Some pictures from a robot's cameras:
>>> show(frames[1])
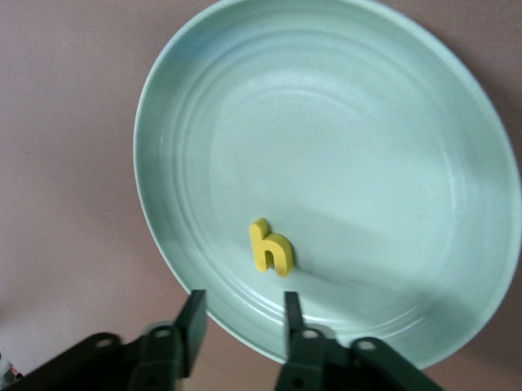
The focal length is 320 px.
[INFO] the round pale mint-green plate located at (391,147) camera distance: 14.0 cm
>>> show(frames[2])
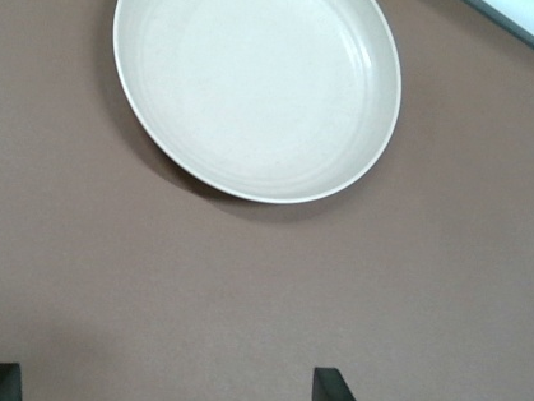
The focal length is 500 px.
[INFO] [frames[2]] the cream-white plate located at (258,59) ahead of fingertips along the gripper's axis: 18.9 cm
